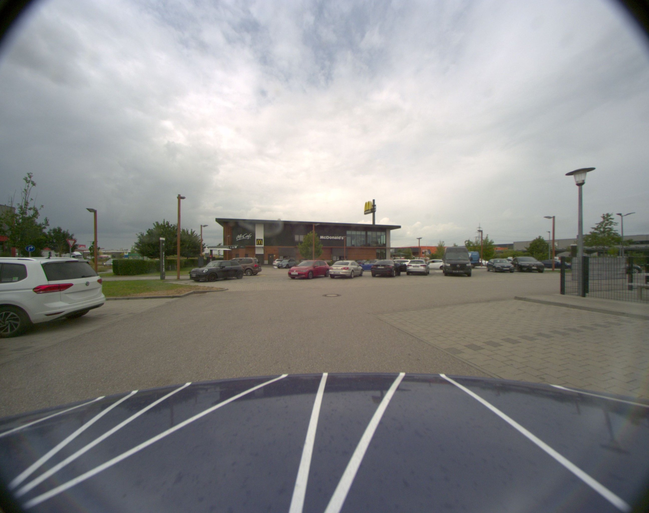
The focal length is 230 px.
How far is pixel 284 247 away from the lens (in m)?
48.0

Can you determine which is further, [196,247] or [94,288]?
[196,247]

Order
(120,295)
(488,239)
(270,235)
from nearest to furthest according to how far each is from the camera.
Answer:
1. (120,295)
2. (488,239)
3. (270,235)

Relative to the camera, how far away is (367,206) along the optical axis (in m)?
76.2

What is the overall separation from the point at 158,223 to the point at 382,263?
96.7 ft

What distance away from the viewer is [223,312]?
7014 millimetres

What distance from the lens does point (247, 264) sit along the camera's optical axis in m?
20.8

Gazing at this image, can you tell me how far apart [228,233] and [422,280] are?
133 ft

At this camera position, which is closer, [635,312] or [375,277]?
[635,312]

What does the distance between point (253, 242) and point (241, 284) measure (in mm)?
34483

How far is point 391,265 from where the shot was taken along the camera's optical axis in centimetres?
1768

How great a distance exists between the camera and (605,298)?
23.7ft

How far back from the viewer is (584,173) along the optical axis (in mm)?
7171

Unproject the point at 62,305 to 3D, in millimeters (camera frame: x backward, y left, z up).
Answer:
(-5056, 5850, -1040)

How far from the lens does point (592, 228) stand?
987 inches

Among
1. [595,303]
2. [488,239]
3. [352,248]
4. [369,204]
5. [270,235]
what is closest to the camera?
[595,303]

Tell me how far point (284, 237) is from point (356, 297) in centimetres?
4165

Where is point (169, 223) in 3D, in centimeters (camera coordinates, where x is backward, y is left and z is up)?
(-3040, 2088, 479)

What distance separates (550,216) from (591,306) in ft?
83.1

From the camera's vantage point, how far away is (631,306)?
20.0 feet

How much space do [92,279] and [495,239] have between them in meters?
45.0

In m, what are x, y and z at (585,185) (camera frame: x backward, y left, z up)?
(-7.24, -8.25, 2.33)

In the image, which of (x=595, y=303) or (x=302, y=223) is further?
(x=302, y=223)
